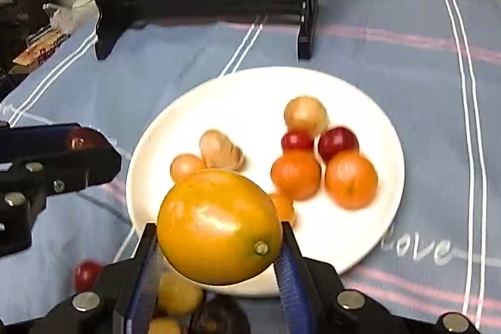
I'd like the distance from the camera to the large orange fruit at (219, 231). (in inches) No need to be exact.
4
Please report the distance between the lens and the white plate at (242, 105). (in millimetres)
402
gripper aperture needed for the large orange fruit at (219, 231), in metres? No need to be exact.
0.04
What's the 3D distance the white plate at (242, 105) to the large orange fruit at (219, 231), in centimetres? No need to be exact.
32
